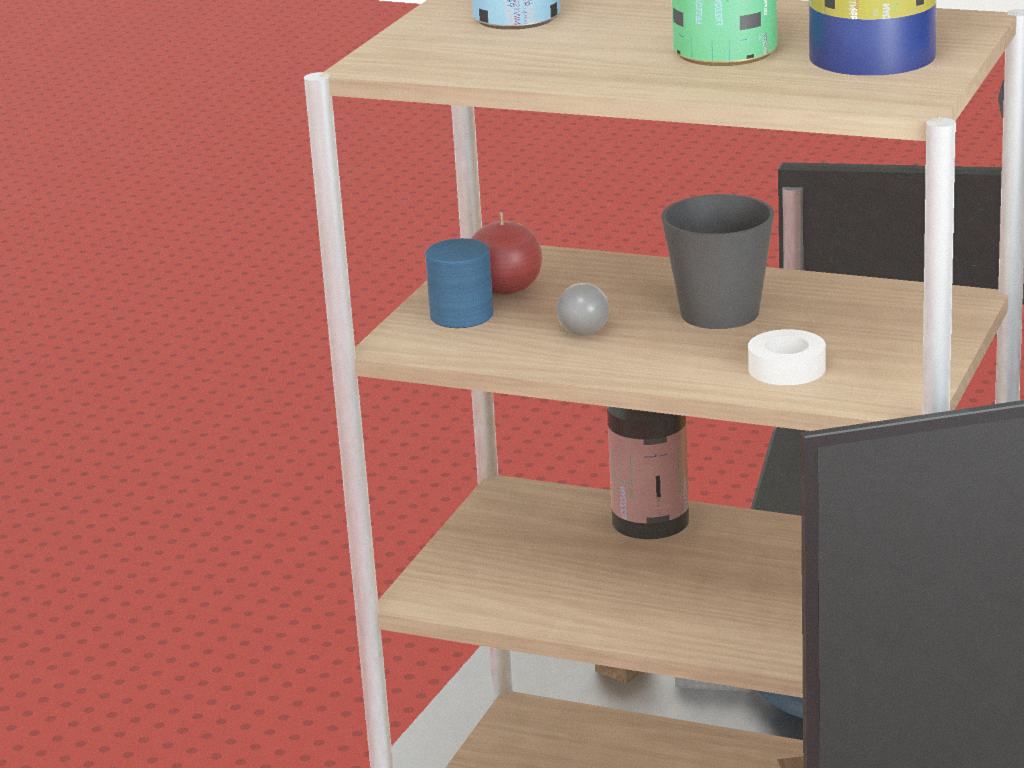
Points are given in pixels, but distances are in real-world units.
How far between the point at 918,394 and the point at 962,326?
0.405 ft

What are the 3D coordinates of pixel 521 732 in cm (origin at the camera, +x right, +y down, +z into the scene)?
(0.8, 30.8, 218.8)

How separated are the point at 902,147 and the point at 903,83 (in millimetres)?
4291

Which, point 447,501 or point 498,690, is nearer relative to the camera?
point 498,690

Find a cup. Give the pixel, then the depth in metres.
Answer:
(718,257), 1.834 metres

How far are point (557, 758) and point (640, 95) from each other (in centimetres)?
69.6

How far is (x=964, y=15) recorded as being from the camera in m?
1.81

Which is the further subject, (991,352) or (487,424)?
(991,352)

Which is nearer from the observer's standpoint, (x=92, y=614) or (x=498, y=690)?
(x=498, y=690)

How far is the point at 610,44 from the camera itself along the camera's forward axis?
1797 millimetres

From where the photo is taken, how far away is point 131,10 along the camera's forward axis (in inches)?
289.26

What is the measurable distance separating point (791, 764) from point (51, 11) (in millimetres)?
5746

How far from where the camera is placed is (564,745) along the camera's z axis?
2165 mm

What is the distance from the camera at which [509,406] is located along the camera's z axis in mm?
4730

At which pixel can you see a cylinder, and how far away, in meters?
(459, 283), 1.882 meters

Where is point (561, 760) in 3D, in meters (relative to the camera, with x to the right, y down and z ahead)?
(0.043, 0.326, 2.144)

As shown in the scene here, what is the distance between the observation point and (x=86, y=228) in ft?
18.78

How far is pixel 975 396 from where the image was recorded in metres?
4.65

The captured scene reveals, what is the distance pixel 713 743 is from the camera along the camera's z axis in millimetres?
2155
